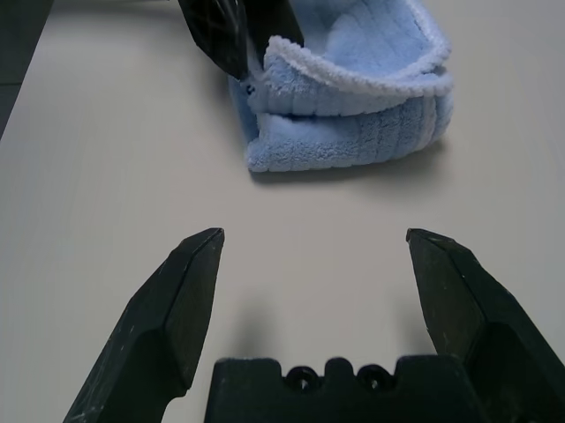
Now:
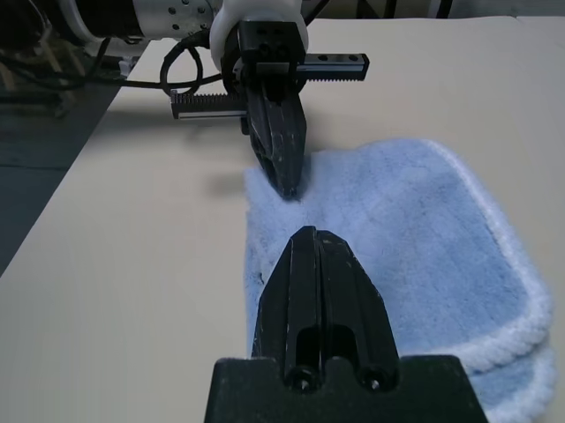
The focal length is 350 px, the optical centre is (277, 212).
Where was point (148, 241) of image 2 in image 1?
[101, 69]
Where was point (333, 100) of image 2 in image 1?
out of view
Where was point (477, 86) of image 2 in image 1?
out of view
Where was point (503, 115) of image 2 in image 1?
out of view
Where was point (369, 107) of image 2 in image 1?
out of view
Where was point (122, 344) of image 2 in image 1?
[91, 138]
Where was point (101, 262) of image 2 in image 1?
[59, 85]
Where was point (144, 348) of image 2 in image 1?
[110, 139]
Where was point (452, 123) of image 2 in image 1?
out of view
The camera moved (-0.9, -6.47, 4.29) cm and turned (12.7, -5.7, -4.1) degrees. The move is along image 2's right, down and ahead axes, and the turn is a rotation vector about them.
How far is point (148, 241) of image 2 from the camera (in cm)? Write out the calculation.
Same point in image 1: (101, 69)
Lens distortion: small
Without the rotation = (101, 69) rotated by (-12.7, 5.7, 4.1) degrees = (159, 148)
Disparity in y = 148 - 241 = -93 px
Pixels from centre = 148 - 212 = -64 px
Depth = (focal length * move down - pixels from centre * move ahead) / disparity = (350 * (-6.47) - (-64) * 4.29) / (-93) = (-2264.5 - (-274.56)) / (-93) = -1989.94 / (-93) = 21.4 cm
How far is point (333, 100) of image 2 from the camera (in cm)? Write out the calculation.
Same point in image 1: out of view, so can't triangulate
Depth by eye ~ 34.6 cm
